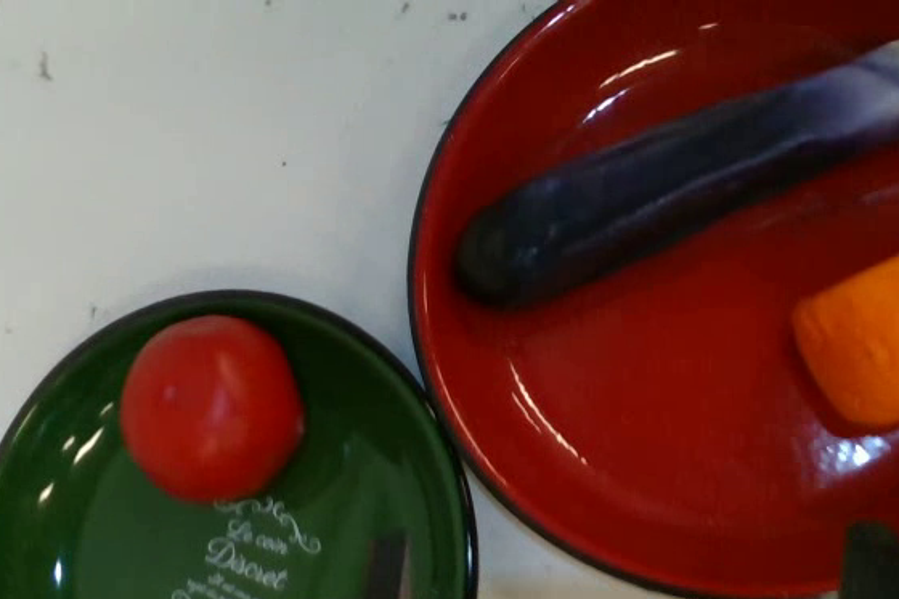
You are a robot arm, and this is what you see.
The red tomato sits 36.6 cm from the camera.
The purple eggplant sits 35.0 cm from the camera.
The dark green plate seen at (x=56, y=562) sits 42.8 cm from the camera.
The orange chunk sits 30.5 cm from the camera.
The red plate seen at (x=634, y=432) sits 37.7 cm from the camera.
To fit around the red tomato, the fingers should spread 7.0 cm.
As the crow flies, the red tomato seen at (x=214, y=405) to the red plate seen at (x=634, y=432) is 16.1 cm.
